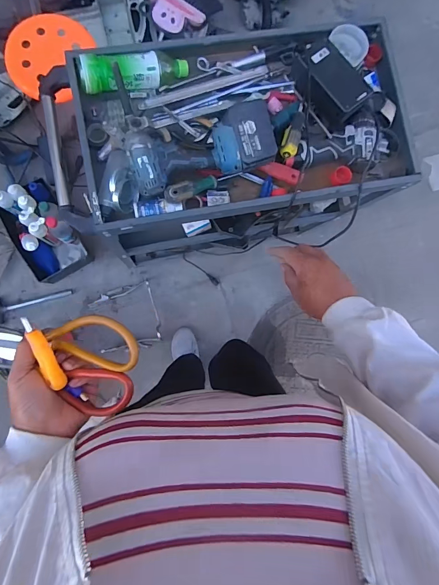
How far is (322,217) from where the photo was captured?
1068 mm

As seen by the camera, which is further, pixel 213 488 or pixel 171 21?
pixel 171 21

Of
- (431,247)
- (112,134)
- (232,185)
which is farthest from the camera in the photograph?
(431,247)

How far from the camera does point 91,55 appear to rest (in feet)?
2.089

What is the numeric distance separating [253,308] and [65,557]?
1.257 m

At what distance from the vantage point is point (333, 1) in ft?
5.106

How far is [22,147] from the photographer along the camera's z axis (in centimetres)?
127.3

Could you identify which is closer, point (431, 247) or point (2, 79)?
point (2, 79)

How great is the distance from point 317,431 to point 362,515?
0.057m

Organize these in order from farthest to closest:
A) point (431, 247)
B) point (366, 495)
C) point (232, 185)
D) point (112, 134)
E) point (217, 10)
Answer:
point (431, 247) > point (217, 10) > point (232, 185) > point (112, 134) > point (366, 495)

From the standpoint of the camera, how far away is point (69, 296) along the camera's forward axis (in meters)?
1.316

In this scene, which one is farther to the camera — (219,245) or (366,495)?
(219,245)

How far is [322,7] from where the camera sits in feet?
4.965

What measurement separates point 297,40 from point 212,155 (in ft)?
1.170

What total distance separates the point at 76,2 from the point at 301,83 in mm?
1204

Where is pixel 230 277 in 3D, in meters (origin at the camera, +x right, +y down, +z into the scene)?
(0.043, -0.063, 1.402)

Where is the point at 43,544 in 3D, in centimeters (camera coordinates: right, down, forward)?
(-9.6, 13.7, 19.4)

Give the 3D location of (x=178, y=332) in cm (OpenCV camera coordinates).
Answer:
(-16.5, 15.4, 138.6)

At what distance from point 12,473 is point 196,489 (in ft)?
0.678

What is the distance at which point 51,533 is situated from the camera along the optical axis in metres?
0.199

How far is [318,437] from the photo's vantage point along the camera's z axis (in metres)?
0.255

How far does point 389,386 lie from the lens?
391 mm

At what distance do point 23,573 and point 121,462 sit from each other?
7.1 cm
